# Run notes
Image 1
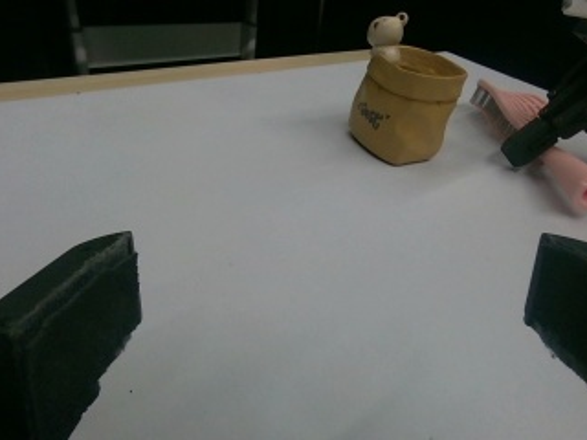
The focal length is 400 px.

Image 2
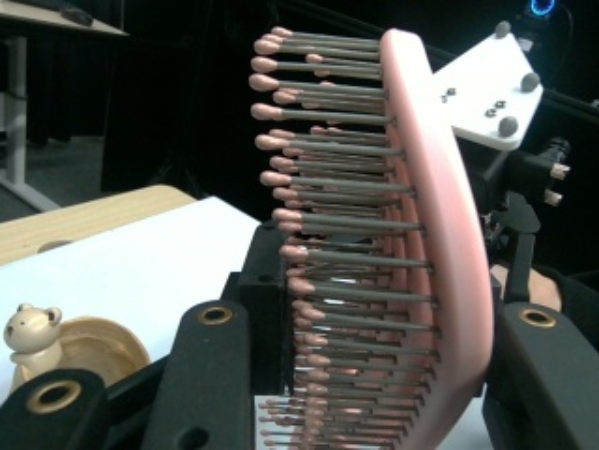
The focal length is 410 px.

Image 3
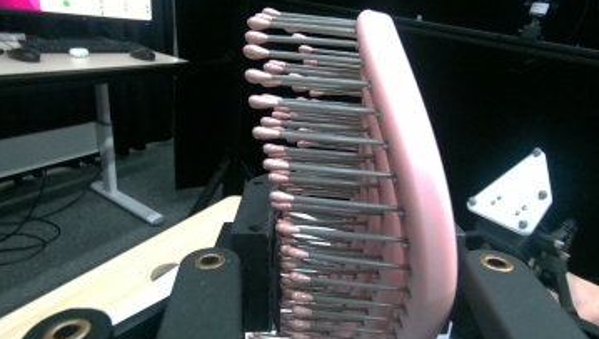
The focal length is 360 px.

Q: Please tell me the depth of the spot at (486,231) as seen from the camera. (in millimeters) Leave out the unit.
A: 289
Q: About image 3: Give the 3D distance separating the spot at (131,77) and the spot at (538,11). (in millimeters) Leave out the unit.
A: 1230
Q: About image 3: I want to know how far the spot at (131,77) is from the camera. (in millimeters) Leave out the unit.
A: 1160
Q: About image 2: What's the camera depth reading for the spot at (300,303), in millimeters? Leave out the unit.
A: 77
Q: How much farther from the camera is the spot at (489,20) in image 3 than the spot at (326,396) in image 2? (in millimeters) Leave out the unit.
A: 1023
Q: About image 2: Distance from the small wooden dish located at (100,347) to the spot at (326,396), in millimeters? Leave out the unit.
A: 254
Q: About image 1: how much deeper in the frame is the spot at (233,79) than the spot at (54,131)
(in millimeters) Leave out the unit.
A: 128
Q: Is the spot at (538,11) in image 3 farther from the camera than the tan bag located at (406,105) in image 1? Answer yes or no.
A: Yes
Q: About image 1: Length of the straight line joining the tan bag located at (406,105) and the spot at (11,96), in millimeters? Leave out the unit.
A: 335
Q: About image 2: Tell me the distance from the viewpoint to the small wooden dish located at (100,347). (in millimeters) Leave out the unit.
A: 286
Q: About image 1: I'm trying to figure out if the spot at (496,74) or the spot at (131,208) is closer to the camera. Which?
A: spot at (131,208)
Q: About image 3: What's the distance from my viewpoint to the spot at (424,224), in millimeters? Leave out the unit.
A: 63
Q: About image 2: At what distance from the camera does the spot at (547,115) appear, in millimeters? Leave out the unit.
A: 1072
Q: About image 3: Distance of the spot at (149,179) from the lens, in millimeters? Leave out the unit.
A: 2013
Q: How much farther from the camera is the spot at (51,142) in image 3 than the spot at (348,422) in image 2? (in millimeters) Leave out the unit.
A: 1449
